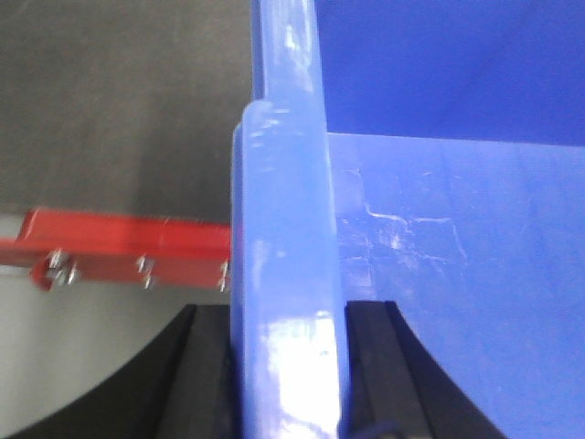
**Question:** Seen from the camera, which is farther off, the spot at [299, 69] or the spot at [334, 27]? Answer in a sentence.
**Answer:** That's the spot at [334, 27].

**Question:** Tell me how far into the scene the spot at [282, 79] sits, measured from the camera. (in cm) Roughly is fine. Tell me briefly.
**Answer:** Maybe 12 cm.

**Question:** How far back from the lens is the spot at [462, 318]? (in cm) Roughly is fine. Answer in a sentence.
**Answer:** Its depth is about 28 cm.

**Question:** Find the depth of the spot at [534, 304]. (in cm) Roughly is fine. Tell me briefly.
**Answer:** Depth: 29 cm.

